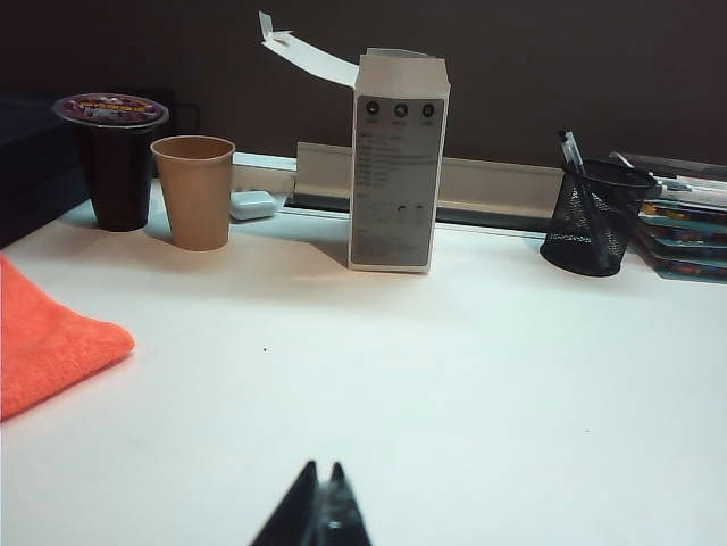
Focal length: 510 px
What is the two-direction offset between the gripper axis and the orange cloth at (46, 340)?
left 8.2 inches, then down 4.9 inches
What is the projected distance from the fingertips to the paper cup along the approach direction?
14.9 inches
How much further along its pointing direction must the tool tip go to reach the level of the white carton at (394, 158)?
14.6 inches
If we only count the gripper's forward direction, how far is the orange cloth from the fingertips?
8.3 inches
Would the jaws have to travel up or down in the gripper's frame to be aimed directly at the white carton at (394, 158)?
down
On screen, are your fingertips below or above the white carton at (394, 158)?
below
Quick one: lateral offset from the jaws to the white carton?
right 0.9 inches
